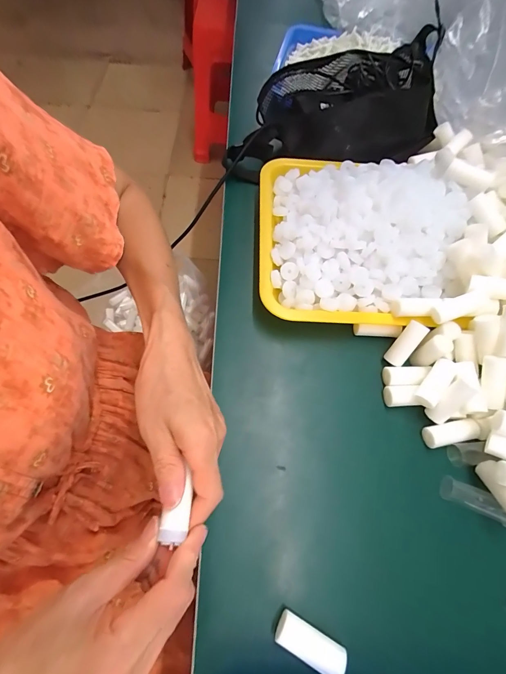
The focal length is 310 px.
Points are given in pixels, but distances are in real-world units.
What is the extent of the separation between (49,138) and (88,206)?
51mm

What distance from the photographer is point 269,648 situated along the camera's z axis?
0.24 metres

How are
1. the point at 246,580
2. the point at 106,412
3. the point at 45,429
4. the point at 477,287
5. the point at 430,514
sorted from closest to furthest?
1. the point at 45,429
2. the point at 246,580
3. the point at 430,514
4. the point at 477,287
5. the point at 106,412

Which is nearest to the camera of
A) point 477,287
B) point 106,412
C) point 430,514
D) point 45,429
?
point 45,429

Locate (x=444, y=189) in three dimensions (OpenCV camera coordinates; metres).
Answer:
(0.230, -0.177, 0.377)

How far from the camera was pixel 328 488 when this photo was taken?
12.05 inches

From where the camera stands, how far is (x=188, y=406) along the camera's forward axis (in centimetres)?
22.7

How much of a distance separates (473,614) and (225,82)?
1642mm

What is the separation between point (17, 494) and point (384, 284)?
37.9 centimetres

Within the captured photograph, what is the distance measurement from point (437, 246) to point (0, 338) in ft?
1.36

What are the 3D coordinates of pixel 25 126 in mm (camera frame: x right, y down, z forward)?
(-156, -144, 215)

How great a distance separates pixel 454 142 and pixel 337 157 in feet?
0.54

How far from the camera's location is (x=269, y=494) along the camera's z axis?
286mm

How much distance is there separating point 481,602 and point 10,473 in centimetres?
38.1

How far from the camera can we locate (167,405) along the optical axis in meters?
0.22

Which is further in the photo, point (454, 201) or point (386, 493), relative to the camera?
point (454, 201)

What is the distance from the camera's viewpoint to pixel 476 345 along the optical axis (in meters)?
0.32

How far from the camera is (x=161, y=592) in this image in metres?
0.19

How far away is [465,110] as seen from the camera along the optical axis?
16.81 inches

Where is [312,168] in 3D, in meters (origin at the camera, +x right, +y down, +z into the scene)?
(0.084, -0.237, 0.441)

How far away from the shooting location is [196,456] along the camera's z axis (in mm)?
222

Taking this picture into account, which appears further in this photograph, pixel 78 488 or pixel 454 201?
pixel 454 201
